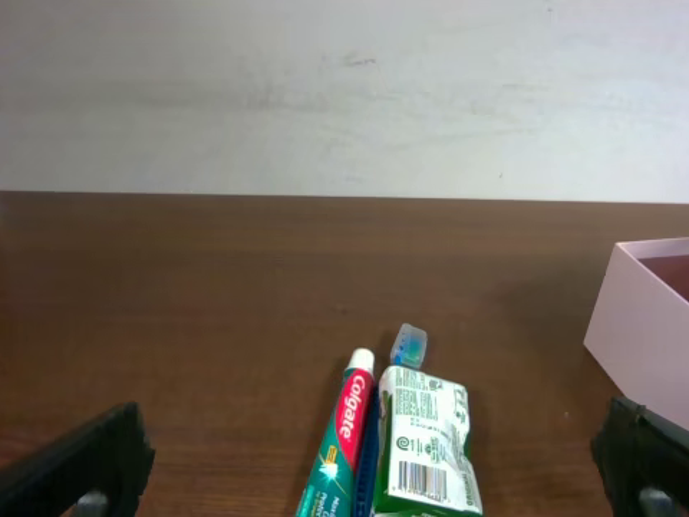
[INFO] L/R of the tube at (336, 467) w.r.t. gripper: left
[INFO] end effector approach offset of the tube at (336, 467) (centimeters): 11
[INFO] required lateral move for the box at (686, 352): right
[INFO] the box at (686, 352) ahead of fingertips along the gripper's pointing direction (centimeters): 14
[INFO] the tube at (336, 467) up/down offset (gripper frame) (centimeters): down by 14
